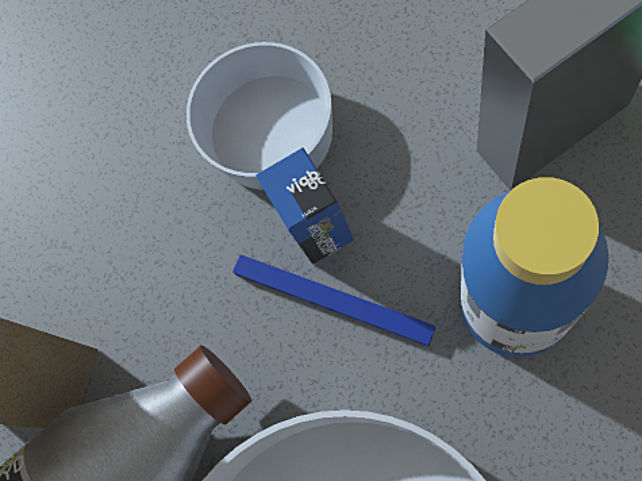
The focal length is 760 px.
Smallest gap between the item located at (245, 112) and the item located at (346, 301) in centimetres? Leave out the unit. 3.2
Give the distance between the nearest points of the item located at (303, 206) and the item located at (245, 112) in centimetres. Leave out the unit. 0.7
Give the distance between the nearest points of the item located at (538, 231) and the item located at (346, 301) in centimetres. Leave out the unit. 1.3
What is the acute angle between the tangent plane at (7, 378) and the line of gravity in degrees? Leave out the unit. 0
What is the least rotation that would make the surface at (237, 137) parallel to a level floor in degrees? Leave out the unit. 0
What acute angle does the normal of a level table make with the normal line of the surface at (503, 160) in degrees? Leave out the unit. 90
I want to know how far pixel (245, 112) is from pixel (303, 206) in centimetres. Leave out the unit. 9.0
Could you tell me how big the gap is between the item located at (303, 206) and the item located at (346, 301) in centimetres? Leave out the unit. 0.8
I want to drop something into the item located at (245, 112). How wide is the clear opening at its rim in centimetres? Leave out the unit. 6.1
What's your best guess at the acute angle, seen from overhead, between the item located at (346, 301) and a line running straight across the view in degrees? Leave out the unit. 23
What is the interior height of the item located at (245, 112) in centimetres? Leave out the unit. 2.3
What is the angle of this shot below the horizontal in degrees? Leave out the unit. 71
